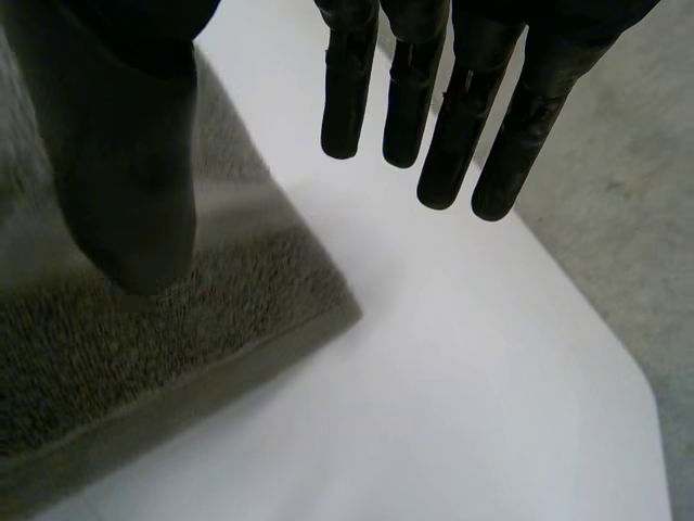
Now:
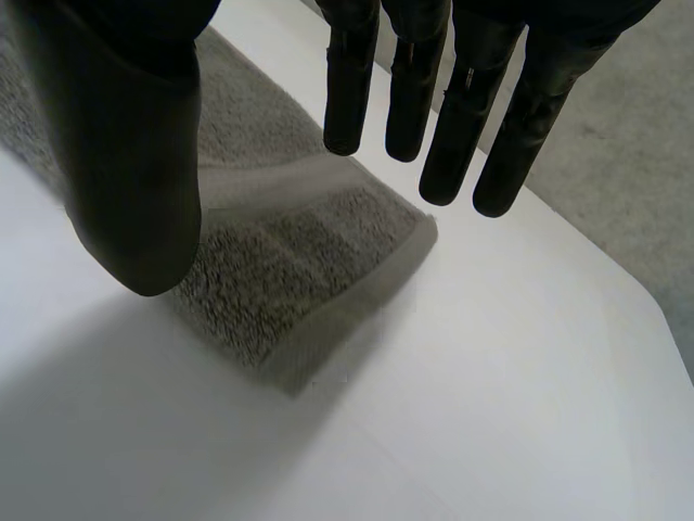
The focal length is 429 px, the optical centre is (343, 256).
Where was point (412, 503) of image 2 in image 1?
out of view
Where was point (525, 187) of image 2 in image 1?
[531, 234]
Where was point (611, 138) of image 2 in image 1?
[637, 200]
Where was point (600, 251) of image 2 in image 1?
[600, 321]
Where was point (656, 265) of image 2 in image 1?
[660, 349]
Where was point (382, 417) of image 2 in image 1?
out of view
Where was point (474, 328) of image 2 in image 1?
[394, 436]
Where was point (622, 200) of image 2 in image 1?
[637, 270]
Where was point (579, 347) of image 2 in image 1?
[534, 461]
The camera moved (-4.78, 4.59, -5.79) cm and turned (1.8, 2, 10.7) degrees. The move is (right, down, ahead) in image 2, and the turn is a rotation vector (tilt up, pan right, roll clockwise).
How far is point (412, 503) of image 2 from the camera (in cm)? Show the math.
In image 1: out of view, so can't triangulate
Depth: about 16.7 cm
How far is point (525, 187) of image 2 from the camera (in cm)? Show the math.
In image 1: (531, 234)
Lens distortion: small
With the camera's turn undone = (531, 234) rotated by (-1.8, -2, -10.7) degrees = (507, 215)
Disparity in y = 215 - 187 = 28 px
Pixels from centre = 215 - 256 = -41 px
Depth = (focal length * move down - pixels from centre * move ahead) / disparity = (429 * 4.59 - (-41) * (-5.79)) / 28 = (1969.11 - 237.39) / 28 = 1731.72 / 28 = 61.8 cm
